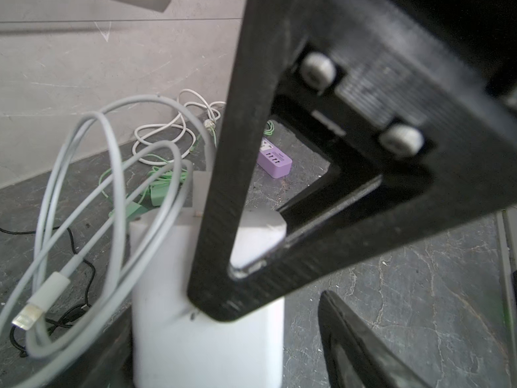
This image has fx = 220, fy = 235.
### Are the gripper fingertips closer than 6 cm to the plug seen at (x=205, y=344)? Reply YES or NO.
YES.

